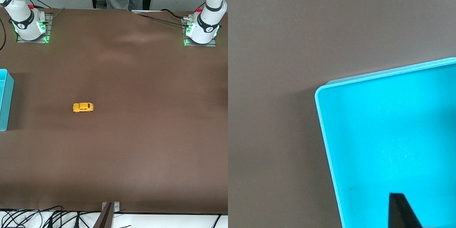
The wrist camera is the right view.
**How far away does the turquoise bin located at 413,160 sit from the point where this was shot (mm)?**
524mm or so.

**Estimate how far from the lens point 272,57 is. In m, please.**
0.474m.

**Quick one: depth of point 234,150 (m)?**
It's 0.513m away.

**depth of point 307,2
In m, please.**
0.453m, roughly.

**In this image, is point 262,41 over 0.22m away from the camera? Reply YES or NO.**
YES

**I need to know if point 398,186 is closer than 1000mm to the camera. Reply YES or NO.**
YES

